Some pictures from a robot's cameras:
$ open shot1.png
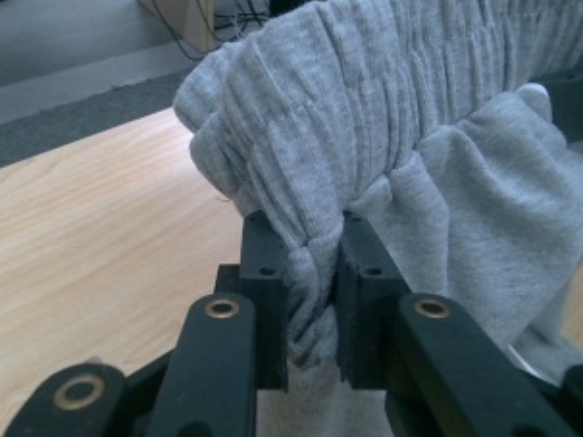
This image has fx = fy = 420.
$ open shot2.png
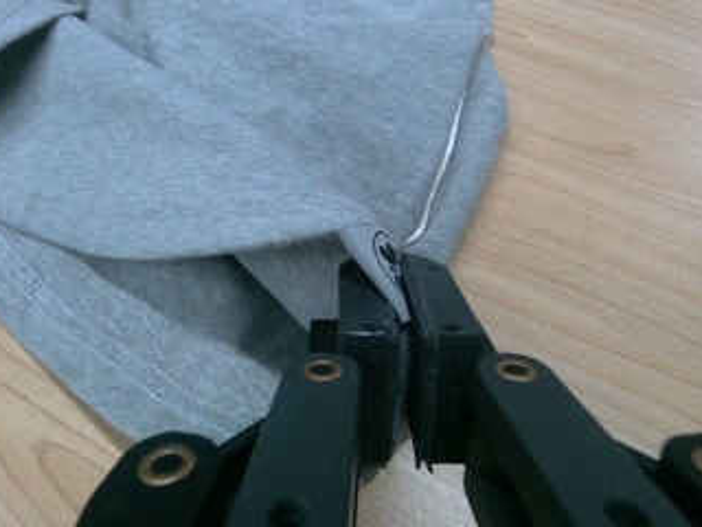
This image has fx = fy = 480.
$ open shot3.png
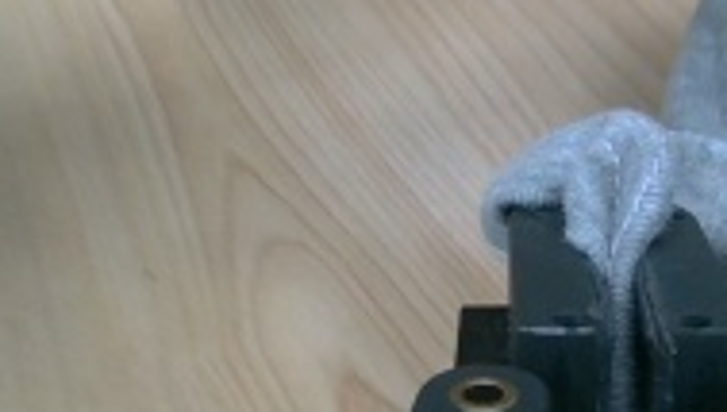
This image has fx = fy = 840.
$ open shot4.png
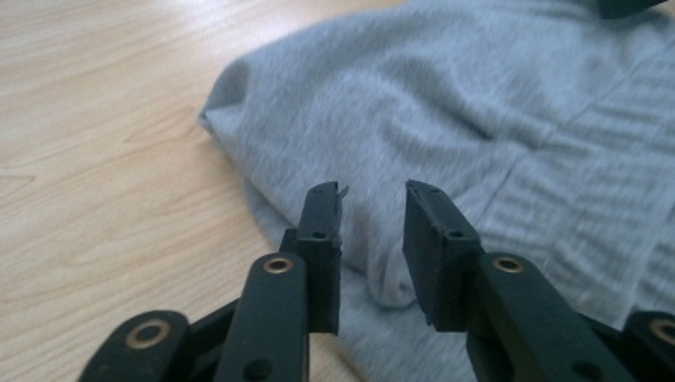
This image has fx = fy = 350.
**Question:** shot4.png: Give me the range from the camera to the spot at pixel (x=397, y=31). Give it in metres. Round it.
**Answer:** 0.15 metres

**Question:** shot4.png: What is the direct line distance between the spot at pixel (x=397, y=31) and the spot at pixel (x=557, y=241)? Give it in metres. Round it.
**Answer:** 0.11 metres

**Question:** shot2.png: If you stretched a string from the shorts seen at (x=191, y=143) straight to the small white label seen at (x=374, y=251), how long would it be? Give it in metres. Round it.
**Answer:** 0.10 metres

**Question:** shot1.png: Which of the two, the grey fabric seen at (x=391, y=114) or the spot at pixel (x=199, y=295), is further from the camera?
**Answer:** The spot at pixel (x=199, y=295)

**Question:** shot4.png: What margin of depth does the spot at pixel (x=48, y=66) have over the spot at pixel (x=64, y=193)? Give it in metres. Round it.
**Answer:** 0.05 metres

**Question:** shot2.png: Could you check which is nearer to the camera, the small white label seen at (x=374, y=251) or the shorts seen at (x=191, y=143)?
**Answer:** The small white label

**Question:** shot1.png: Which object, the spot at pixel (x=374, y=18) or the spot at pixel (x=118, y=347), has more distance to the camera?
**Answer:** The spot at pixel (x=118, y=347)

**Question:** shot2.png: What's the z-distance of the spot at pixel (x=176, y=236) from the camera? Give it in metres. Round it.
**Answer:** 0.14 metres

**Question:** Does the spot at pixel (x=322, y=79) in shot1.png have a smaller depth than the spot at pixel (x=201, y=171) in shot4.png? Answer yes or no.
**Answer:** Yes

